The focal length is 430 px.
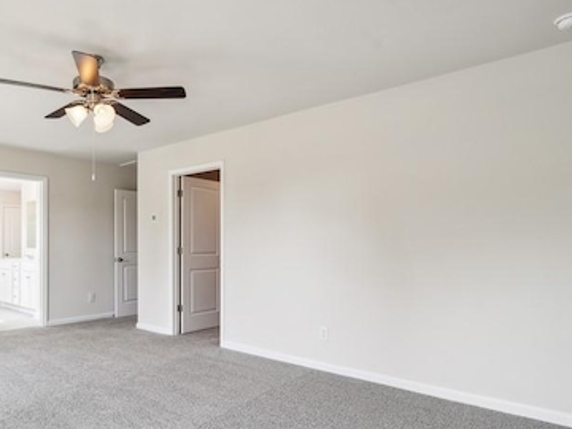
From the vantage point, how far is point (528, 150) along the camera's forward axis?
3.30 metres

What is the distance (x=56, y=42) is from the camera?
255 centimetres

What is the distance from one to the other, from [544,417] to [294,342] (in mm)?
1960

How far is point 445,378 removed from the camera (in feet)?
11.4

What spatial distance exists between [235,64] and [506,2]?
159 centimetres

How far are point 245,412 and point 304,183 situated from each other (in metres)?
2.19

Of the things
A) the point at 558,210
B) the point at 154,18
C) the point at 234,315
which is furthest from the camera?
the point at 234,315

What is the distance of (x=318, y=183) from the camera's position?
13.7 ft

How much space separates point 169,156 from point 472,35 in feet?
11.8

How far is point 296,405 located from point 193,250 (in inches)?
116

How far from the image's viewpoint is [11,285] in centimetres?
669

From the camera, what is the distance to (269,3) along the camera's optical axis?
2.42 meters

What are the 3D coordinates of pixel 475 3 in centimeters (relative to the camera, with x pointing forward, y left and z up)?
(263, -97, 112)

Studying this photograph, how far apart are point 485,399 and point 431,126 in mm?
2058

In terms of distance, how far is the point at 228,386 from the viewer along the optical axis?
342 cm

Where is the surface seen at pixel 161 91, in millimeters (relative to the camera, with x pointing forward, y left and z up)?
(2649, 800, 768)

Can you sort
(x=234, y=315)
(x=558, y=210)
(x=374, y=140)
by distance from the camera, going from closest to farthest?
(x=558, y=210) → (x=374, y=140) → (x=234, y=315)

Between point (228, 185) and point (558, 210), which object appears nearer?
point (558, 210)

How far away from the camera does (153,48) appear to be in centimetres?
276

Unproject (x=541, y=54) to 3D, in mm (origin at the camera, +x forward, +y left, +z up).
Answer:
(3289, -1618, 1033)

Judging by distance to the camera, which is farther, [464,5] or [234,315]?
[234,315]

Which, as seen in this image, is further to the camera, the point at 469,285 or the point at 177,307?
the point at 177,307

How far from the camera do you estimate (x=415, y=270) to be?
364cm
